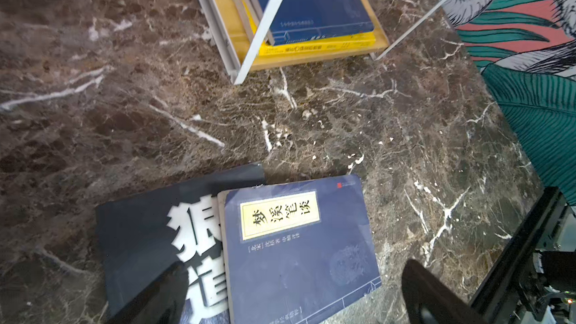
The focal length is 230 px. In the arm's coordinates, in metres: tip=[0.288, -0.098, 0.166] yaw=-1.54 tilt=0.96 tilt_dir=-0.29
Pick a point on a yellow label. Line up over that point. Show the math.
Yellow label: at (281, 215)
Spot straight below the gripper: (233, 263)
Offset right in the image: about 0.045 m
Offset up in the image: about 0.040 m
Image right, in the arm's axes = (cos(yaw), sin(yaw)) = (cos(-1.54), sin(-1.54)) = (0.031, -1.000)
Image up, in the arm's axes = (-sin(yaw), cos(yaw)) = (1.000, 0.031)
Move = offset right * image right + offset up * image up = 0.045 * (0.031, -1.000) + 0.040 * (1.000, 0.031) = (0.041, -0.044) m
New position = tip + move = (0.288, -0.098) + (0.041, -0.044) = (0.329, -0.142) m
Length of the move = sqrt(0.041^2 + (-0.044)^2) = 0.060 m
Lined up to begin with (within 0.02 m)? 0.060 >= 0.02, so no
